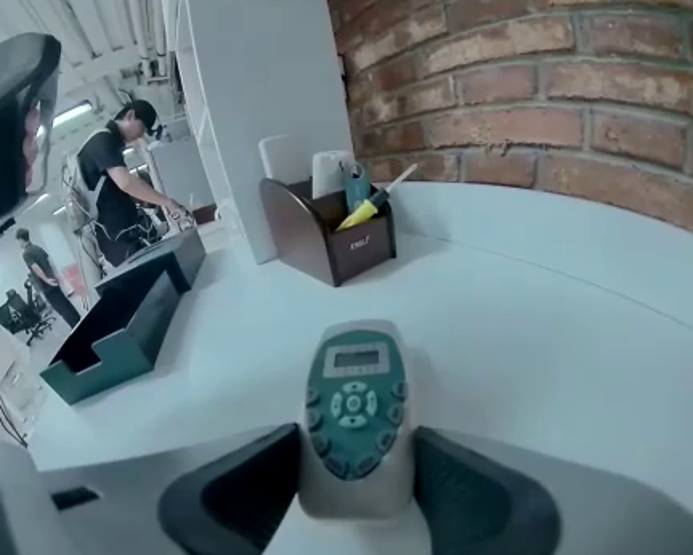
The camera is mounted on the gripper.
- Estimate the camera's range to point <350, 283>. In centimetres, please.
= 27
- At which pixel can you see any organizer, and how far away, in centimetres?
= <331, 236>, 25 cm
